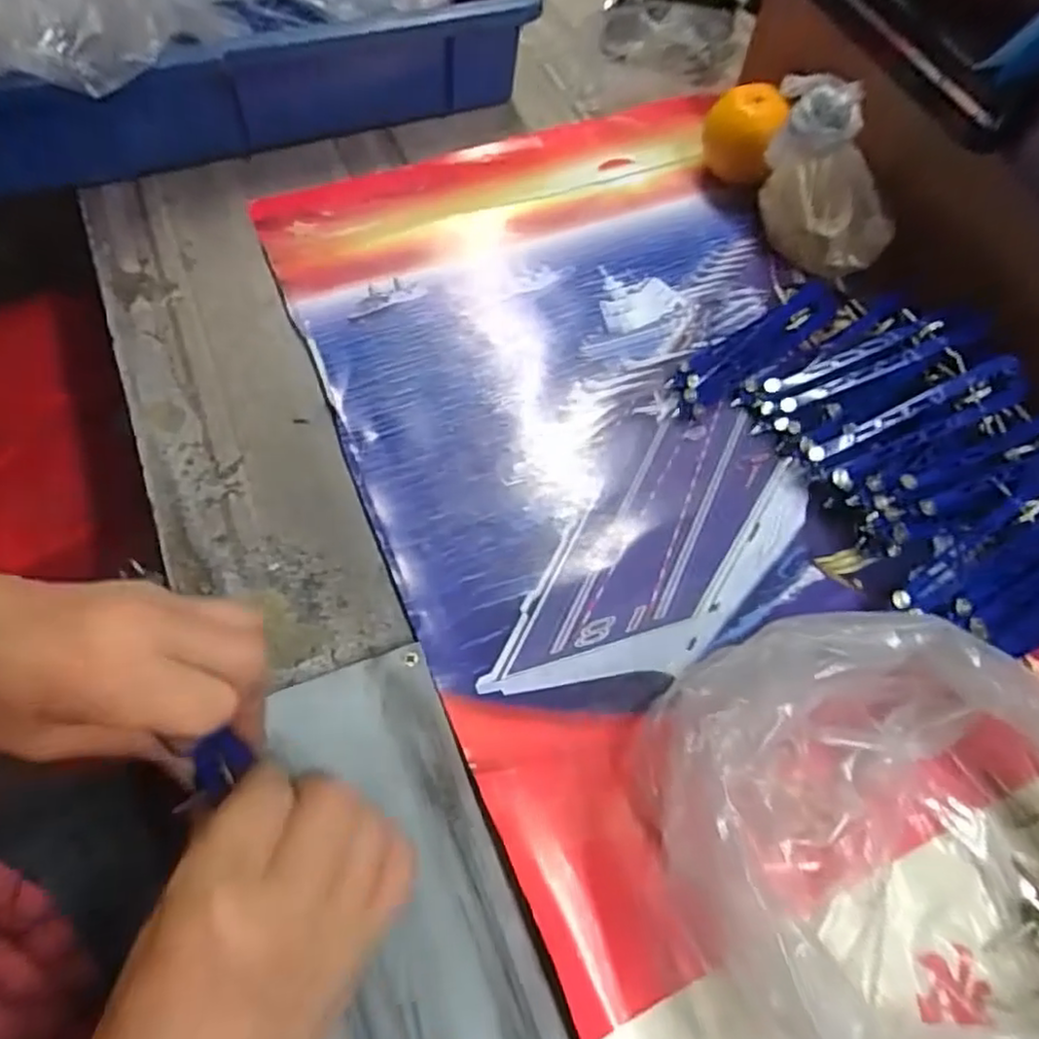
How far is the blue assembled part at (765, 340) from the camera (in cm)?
40.1
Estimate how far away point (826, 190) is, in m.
0.39
